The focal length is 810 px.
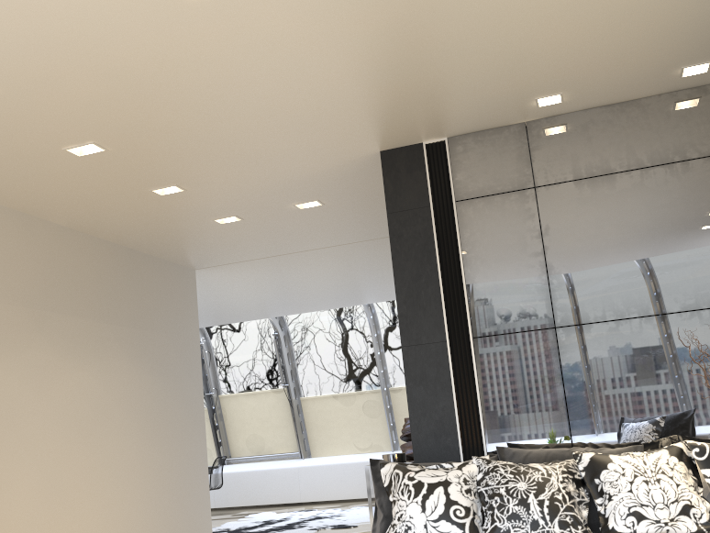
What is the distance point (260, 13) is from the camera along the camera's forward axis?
3.53 metres

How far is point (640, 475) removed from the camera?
3983 millimetres

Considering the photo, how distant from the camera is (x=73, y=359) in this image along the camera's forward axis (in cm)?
623

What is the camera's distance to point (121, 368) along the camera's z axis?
685 centimetres

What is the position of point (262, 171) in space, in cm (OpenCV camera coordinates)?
(-63, -65, 558)

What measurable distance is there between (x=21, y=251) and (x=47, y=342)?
70cm

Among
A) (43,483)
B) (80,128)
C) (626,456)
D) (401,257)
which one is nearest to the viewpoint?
(626,456)

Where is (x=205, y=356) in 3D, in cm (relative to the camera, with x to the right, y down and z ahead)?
(-253, 152, 1365)

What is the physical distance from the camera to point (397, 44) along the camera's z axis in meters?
3.96

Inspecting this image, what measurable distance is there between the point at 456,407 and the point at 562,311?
2.84 feet

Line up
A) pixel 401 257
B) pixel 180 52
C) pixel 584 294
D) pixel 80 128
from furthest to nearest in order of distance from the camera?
1. pixel 401 257
2. pixel 584 294
3. pixel 80 128
4. pixel 180 52

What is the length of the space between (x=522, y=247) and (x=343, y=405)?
8.74 m

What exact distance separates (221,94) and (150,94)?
366 millimetres

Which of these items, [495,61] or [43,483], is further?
[43,483]

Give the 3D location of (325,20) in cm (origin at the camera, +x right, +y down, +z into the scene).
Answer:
(-13, -110, 366)

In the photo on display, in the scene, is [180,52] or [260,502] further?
[260,502]

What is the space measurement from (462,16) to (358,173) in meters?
2.20

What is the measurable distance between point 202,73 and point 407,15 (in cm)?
107

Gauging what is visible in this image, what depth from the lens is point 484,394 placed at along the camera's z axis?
4.97 m

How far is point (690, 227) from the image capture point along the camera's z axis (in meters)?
4.79

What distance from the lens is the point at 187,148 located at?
501 cm

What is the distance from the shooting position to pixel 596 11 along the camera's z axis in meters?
3.86
